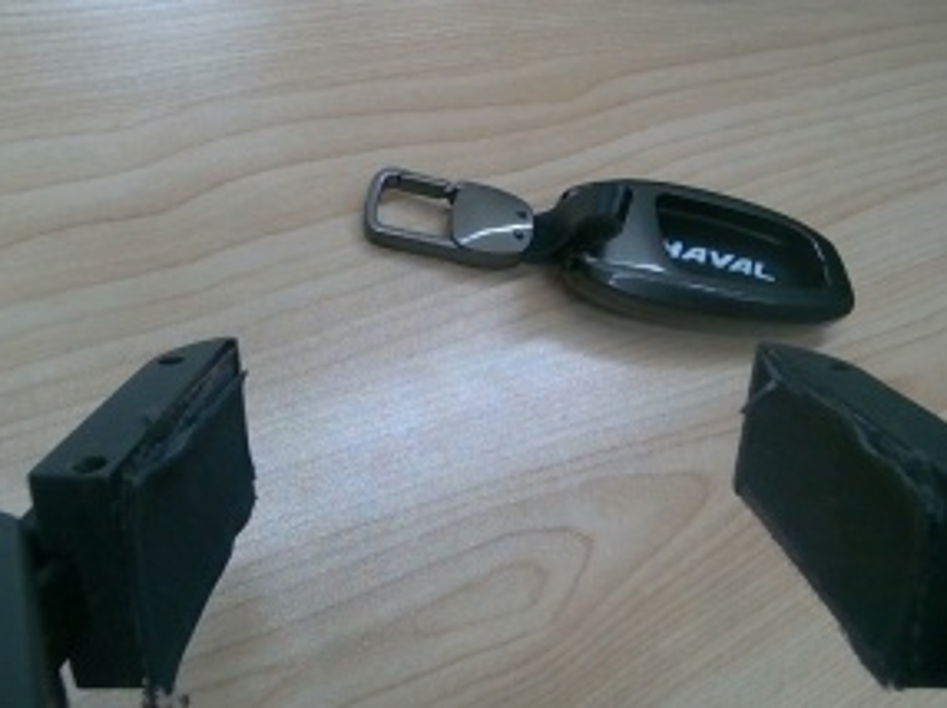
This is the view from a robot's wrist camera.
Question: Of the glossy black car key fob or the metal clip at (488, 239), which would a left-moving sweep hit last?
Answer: the metal clip

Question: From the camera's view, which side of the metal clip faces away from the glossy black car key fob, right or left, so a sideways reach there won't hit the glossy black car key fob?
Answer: left

